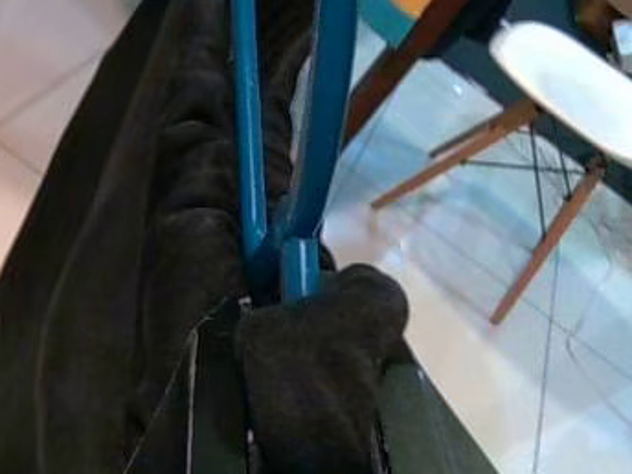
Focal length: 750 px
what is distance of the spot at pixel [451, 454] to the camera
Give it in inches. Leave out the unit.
2.9
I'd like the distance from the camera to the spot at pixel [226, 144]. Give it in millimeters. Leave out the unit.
129
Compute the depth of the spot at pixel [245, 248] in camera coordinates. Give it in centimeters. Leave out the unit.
10.9
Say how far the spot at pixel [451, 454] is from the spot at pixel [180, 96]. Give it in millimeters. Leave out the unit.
86
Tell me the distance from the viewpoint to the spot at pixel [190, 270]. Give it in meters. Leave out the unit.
0.107
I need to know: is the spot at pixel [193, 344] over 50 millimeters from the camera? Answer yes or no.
yes
